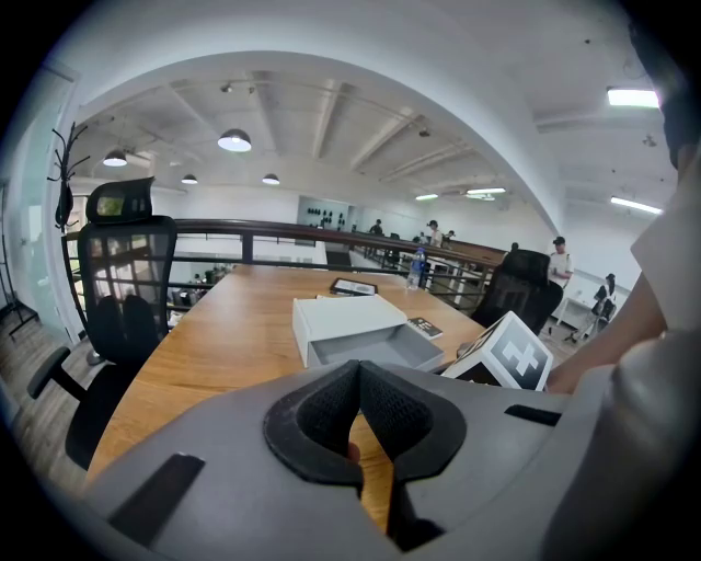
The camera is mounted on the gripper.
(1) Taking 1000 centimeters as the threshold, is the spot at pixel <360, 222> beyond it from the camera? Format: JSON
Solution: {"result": false}
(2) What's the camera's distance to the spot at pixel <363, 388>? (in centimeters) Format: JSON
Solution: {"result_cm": 9.6}
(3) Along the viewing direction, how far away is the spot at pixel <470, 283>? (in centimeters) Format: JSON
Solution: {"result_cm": 220.2}
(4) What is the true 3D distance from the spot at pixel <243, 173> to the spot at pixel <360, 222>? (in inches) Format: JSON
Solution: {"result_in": 168.2}
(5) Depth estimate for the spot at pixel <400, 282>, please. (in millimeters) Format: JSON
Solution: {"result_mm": 1003}
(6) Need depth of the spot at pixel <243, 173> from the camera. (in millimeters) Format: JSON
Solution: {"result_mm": 4083}
